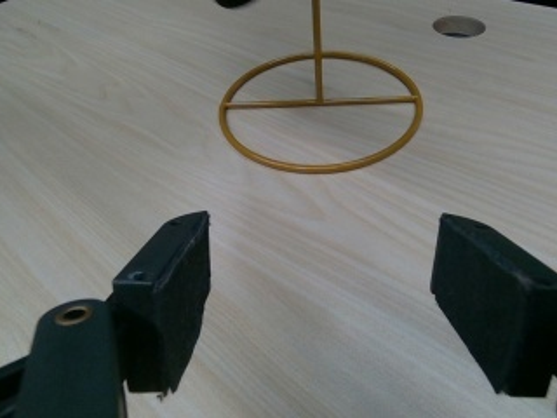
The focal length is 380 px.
### Tell me whether the stand near <317, 112> is closer to the camera than the spot at pixel <178, 79>.
Options: Yes | No
Yes

### Could you work out the distance between the stand near <317, 112> and the spot at pixel <11, 141>?
Options: 0.418 m | 0.692 m | 0.252 m | 1.148 m
0.252 m

### What distance separates the spot at pixel <345, 18> from the camera?
Options: 0.399 m | 0.815 m
0.399 m

### what depth is the spot at pixel <225, 307> at
Options: 0.041 m | 0.090 m | 0.197 m | 0.430 m
0.197 m

### Can you estimate how far the spot at pixel <35, 269> is from the spot at pixel <408, 326>?
Options: 0.211 m | 0.135 m
0.211 m

### what depth is the spot at pixel <408, 326> at
Options: 0.181 m | 0.083 m
0.181 m

### Camera distance of the spot at pixel <11, 141>?
Options: 0.146 m | 0.312 m | 0.667 m
0.312 m

### Distance, the spot at pixel <345, 18> to the spot at pixel <178, 79>?
Options: 0.190 m | 0.392 m
0.190 m

